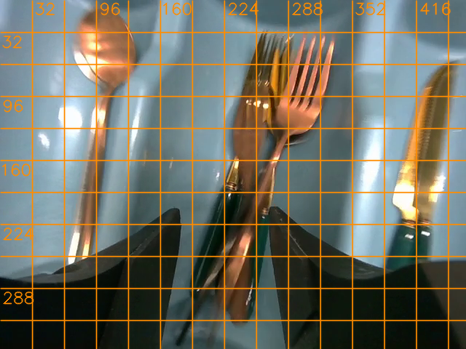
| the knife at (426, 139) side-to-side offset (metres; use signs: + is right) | +0.137 |
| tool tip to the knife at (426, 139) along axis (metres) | 0.063 |
